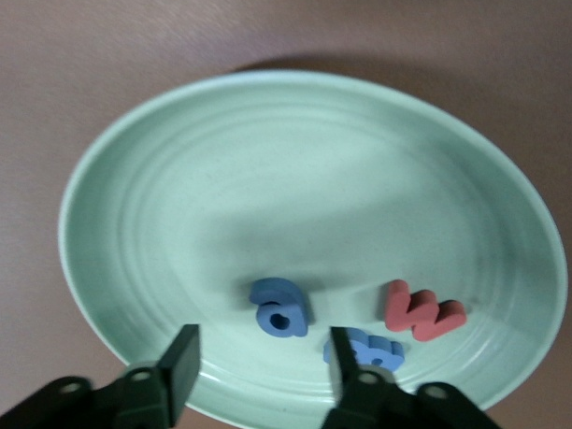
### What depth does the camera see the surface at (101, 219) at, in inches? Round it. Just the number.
6

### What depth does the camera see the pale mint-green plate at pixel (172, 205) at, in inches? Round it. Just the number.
6

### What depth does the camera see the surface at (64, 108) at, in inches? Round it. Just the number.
6

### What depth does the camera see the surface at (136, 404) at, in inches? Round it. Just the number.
4

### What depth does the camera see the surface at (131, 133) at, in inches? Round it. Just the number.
5

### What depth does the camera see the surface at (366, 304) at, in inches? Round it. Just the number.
7

